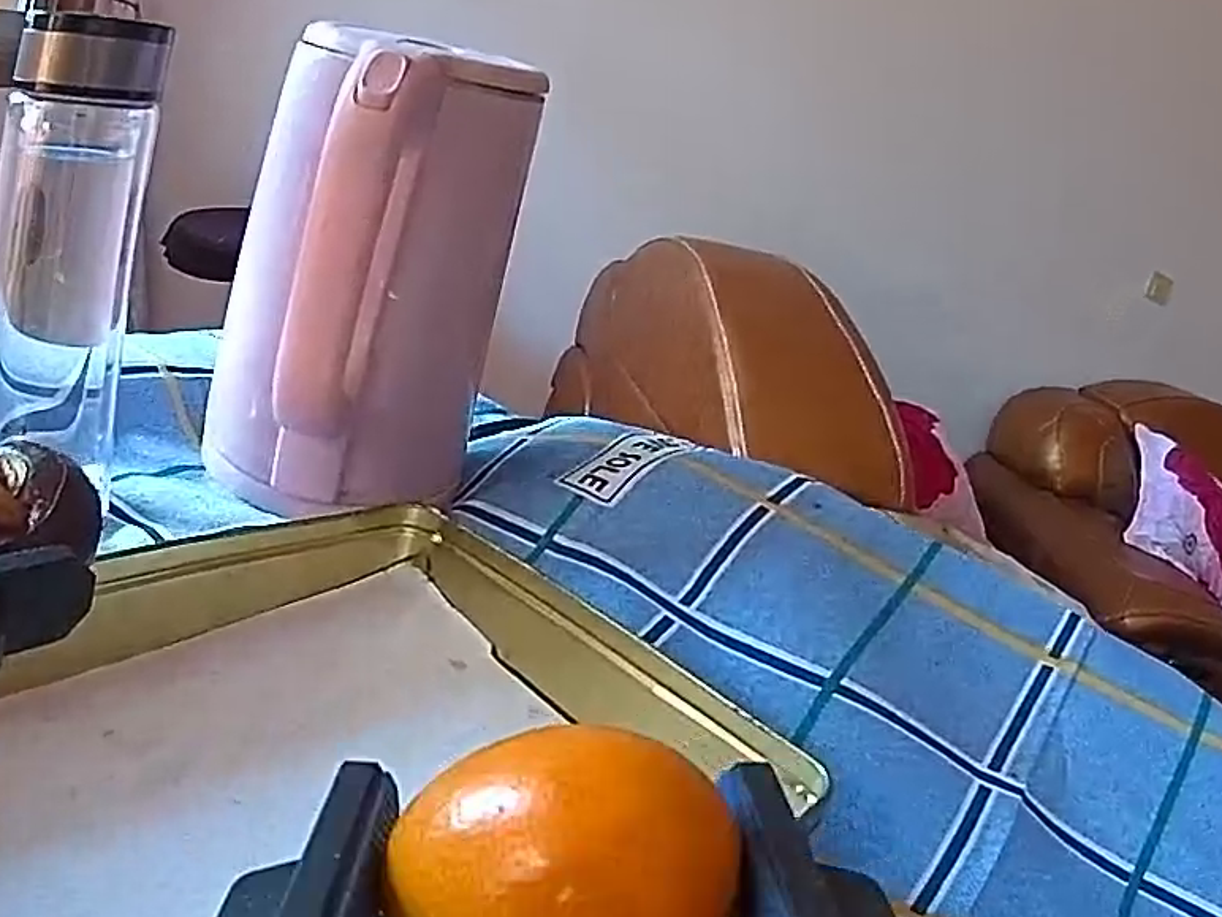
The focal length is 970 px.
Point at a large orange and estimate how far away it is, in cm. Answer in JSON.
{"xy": [562, 878], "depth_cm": 9.0}
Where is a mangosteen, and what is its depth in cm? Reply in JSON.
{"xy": [3, 502], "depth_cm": 15.9}
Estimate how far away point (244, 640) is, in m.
0.331
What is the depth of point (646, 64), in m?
2.248
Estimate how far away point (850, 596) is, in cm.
42.4
